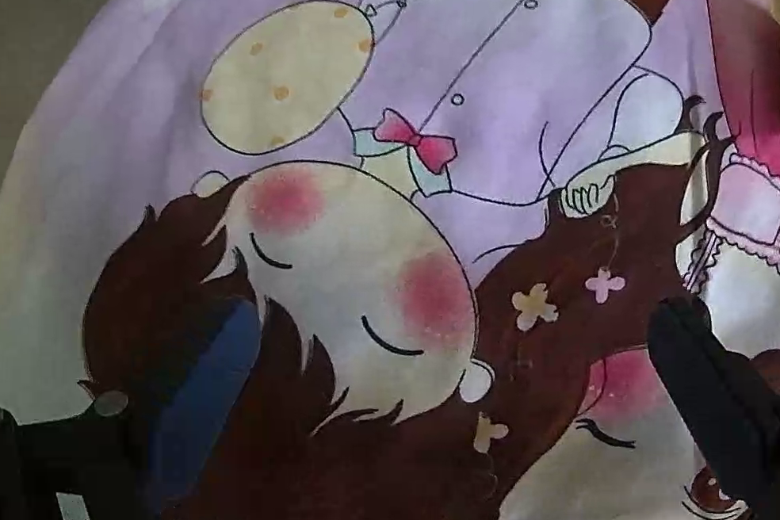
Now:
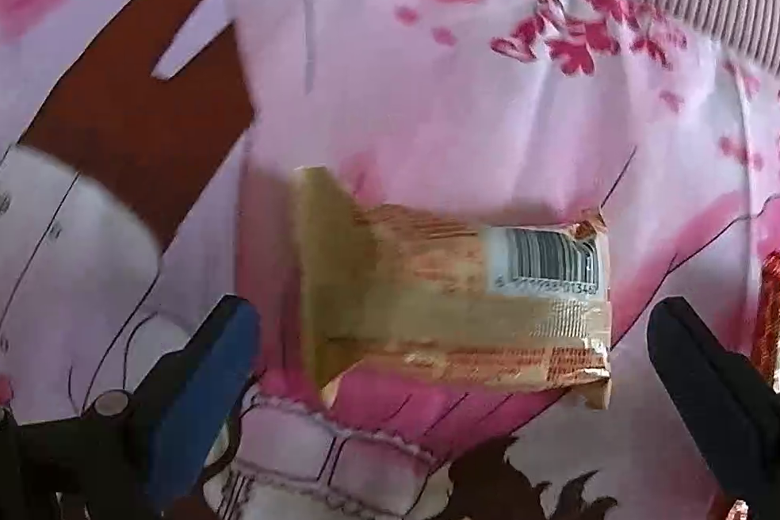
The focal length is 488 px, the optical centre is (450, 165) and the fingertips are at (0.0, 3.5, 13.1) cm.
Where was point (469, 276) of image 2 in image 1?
out of view
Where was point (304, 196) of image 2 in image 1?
out of view
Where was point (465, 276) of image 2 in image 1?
out of view
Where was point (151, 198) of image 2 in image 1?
out of view
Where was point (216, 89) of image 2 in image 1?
out of view
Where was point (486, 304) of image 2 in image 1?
out of view
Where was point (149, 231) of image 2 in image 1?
[636, 8]
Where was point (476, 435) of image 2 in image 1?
out of view
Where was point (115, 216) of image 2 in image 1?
out of view
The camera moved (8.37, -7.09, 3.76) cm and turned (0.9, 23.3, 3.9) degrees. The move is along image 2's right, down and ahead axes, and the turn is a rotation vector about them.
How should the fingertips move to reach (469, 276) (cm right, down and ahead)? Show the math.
Match in image 1: out of view, so can't triangulate
Depth by eye ≈ 11.4 cm
Right of the camera = (x - centre x) × depth / focal length = (469 - 450) × 11.4 / 488 = 0.4 cm
Down from the camera = (y - centre y) × depth / focal length = (276 - 165) × 11.4 / 488 = 2.6 cm
Offset = (right, down, depth) - fingertips = (0.4, 2.6, 11.4) - (0.0, 3.5, 13.1) = (0.4, -0.9, -1.7) cm
Between the fingers? maybe
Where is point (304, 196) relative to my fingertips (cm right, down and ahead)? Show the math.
Match in image 1: out of view, so can't triangulate
Depth by eye ≈ 12.7 cm
Right of the camera = (x - centre x) × depth / focal length = (304 - 450) × 12.7 / 488 = -3.8 cm
Down from the camera = (y - centre y) × depth / focal length = (196 - 165) × 12.7 / 488 = 0.8 cm
Offset = (right, down, depth) - fingertips = (-3.8, 0.8, 12.7) - (0.0, 3.5, 13.1) = (-3.8, -2.7, -0.4) cm
Between the fingers? no
